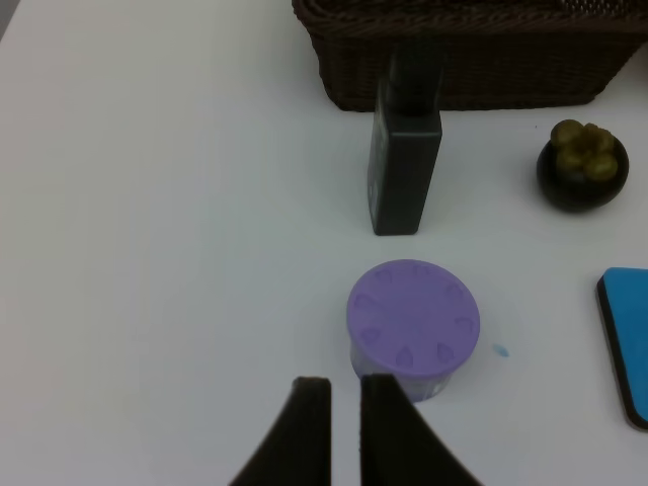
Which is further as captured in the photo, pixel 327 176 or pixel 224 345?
pixel 327 176

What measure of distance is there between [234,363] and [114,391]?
0.072 m

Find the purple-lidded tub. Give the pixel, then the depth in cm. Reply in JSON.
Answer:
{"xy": [414, 319], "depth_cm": 34.9}

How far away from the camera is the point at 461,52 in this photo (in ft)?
1.507

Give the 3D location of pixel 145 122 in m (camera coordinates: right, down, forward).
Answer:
(-0.153, -0.104, 0.512)

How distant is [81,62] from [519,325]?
436 millimetres

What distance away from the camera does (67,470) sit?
0.346m

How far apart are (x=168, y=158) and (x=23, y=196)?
4.27 inches

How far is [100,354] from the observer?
1.271 feet

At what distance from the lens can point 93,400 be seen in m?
0.370

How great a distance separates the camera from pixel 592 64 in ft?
1.575

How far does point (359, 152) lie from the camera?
499mm

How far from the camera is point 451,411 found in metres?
0.373

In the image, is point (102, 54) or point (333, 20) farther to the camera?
point (102, 54)

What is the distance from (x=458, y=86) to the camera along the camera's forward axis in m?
0.496

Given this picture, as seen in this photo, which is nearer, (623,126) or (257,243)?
(257,243)

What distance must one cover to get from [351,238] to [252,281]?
3.14 inches

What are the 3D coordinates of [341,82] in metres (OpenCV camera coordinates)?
(0.010, -0.131, 0.489)
